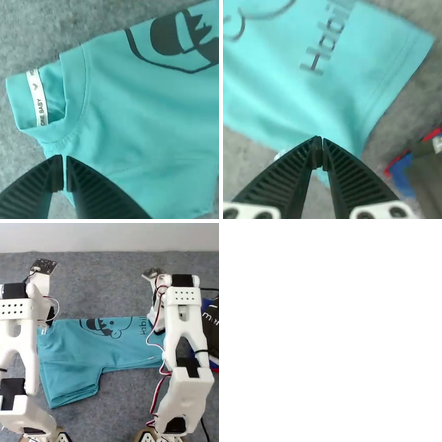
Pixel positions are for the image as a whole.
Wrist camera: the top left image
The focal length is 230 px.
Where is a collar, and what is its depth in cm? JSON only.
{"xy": [67, 102], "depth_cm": 19.5}
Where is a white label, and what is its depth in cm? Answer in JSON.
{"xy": [37, 98], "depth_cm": 19.3}
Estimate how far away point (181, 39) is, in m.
0.194
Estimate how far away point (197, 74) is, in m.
0.198
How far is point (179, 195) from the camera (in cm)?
22.3
